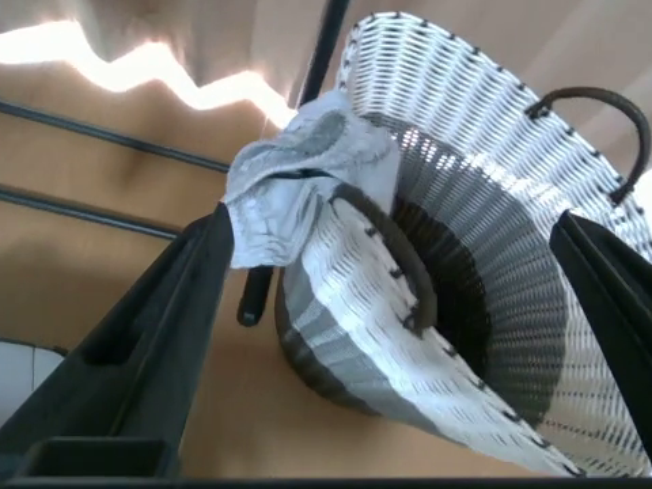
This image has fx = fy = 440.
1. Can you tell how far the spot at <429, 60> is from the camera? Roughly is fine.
Roughly 56 centimetres.
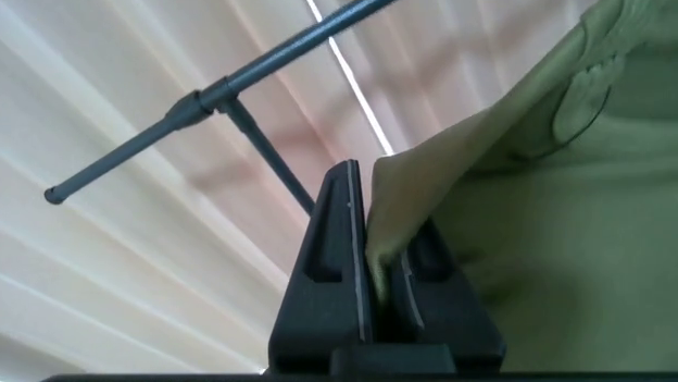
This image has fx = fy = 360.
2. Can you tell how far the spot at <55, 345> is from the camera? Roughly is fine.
Roughly 103 centimetres.
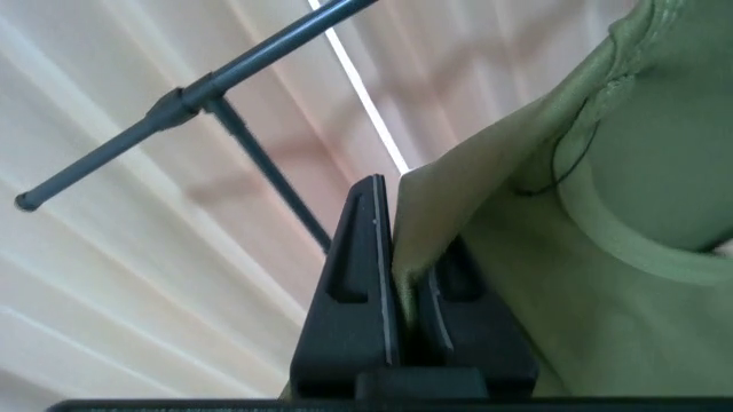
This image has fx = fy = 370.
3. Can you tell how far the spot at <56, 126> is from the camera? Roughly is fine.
Roughly 63 centimetres.
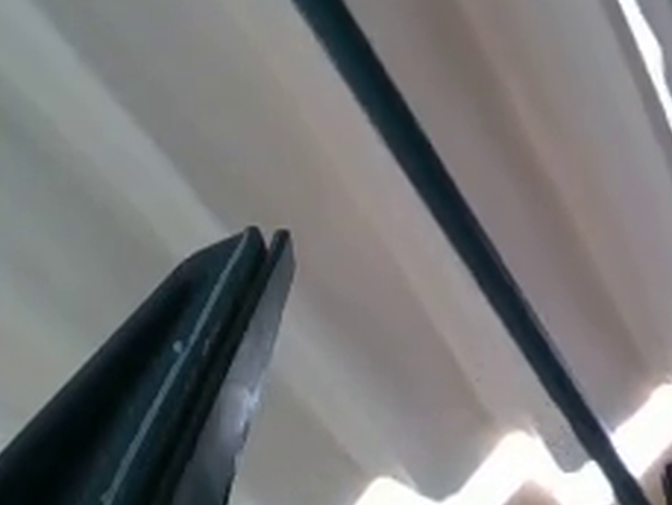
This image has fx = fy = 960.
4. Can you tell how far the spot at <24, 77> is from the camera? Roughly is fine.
Roughly 84 centimetres.
